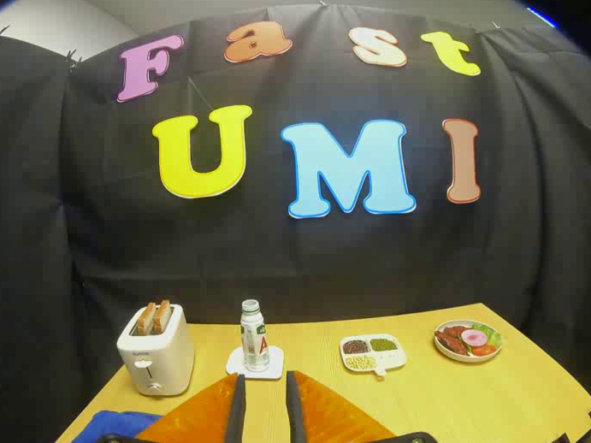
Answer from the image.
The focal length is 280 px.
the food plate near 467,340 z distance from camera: 59 cm
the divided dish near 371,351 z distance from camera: 62 cm
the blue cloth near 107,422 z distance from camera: 27 cm
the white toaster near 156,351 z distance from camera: 43 cm
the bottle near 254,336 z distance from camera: 55 cm
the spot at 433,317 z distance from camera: 80 cm
